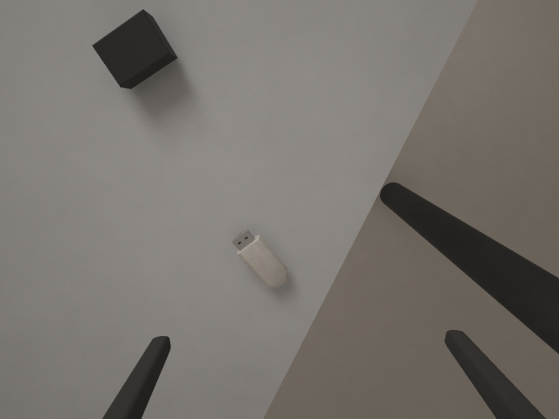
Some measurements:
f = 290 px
Quick sanity check: the spot at <456, 105> more than 2000 millimetres out from the camera? True or false? -> false
The block @ <134, 50> or the spot at <417, 177>: which one is nearer the camera? -> the block @ <134, 50>
If I'm looking through this camera, how far away is the spot at <417, 317> in millimetres? -> 1266 millimetres
Please report the distance between the lens and the spot at <25, 207>. Use millimetres. -> 203 millimetres
The spot at <258, 111> vs the spot at <379, 326>, which is nearer the lens? -> the spot at <258, 111>
How far is the spot at <516, 374> from me, looking through this camera in millimetres? -> 1370 millimetres
How far are the spot at <456, 105> and the block @ <134, 50> from each other in millimetres? -> 1106 millimetres
